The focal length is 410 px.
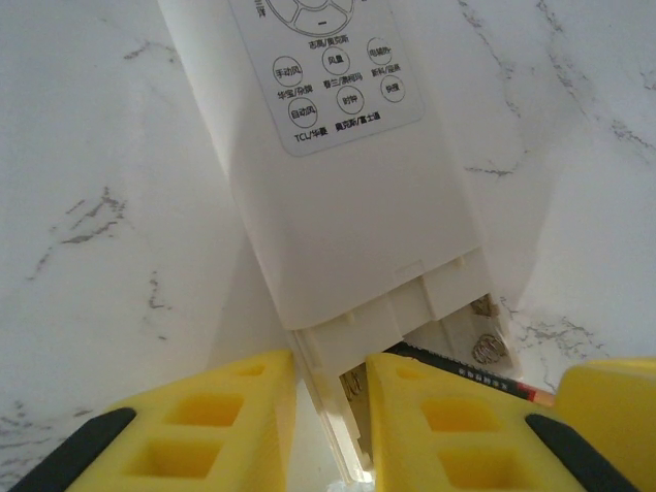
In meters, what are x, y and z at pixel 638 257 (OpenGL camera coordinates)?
(0.113, -0.004, -0.146)

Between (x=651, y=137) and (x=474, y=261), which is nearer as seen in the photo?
(x=474, y=261)

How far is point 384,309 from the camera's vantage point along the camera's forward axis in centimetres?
8.8

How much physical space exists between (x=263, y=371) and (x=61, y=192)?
53mm

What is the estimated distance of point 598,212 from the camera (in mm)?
139

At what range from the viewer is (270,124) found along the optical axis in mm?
78

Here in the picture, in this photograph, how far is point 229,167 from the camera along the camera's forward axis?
0.255 feet

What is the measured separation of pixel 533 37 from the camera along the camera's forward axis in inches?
5.22

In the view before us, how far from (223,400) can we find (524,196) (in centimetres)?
10.6

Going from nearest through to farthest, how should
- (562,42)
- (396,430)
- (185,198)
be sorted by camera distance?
(396,430)
(185,198)
(562,42)

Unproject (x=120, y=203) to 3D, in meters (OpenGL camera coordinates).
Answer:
(-0.043, 0.009, -0.083)

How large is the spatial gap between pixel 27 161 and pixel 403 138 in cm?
7.6

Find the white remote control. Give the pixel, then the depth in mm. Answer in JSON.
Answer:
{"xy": [339, 205], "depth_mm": 83}

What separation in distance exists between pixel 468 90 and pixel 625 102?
0.244 ft

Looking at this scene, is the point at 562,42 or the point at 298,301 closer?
the point at 298,301

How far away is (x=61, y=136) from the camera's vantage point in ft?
0.261

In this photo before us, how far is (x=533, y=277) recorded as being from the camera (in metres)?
0.125

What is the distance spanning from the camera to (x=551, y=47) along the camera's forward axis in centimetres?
13.5
